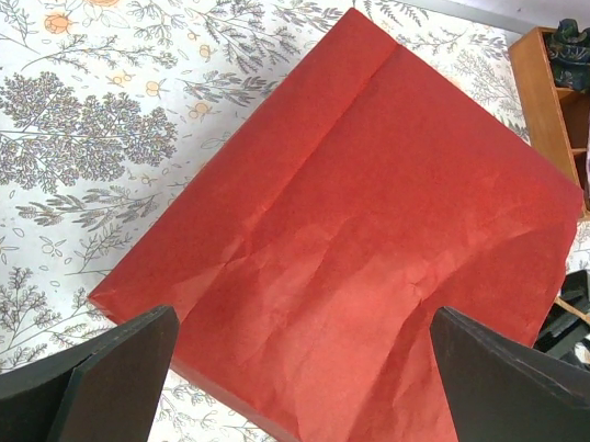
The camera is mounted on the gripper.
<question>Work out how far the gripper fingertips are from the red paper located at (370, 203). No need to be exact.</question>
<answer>That's about 16 cm.</answer>
